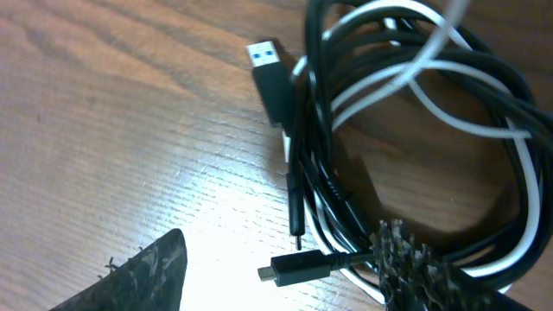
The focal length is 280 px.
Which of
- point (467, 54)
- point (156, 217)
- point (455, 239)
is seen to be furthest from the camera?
point (156, 217)

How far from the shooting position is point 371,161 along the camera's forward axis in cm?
13.1

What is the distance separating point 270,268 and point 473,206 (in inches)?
3.76

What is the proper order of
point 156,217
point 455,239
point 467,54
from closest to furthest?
point 467,54, point 455,239, point 156,217

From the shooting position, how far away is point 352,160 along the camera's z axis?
0.13 meters

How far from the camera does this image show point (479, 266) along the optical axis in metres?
0.12

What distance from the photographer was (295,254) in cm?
11.1

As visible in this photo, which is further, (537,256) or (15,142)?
(15,142)

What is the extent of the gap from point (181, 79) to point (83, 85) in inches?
2.34

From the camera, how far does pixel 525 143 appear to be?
0.11 metres

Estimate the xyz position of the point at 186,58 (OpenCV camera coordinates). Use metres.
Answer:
(-0.044, -0.048, 0.141)

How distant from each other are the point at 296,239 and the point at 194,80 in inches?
3.75

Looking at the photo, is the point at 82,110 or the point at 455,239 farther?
the point at 82,110

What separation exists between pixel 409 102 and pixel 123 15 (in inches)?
5.85

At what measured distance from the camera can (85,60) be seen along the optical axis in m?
0.15

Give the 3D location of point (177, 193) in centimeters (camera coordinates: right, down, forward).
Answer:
(-5.2, 2.2, 15.2)

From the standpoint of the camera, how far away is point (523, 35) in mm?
114

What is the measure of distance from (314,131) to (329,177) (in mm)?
21

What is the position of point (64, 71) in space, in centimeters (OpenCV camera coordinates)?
(-11.7, -4.6, 15.5)

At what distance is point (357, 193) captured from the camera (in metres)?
0.13

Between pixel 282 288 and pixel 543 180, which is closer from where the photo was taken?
pixel 543 180

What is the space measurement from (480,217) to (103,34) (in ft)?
0.68

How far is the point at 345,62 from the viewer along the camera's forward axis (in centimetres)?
12.4
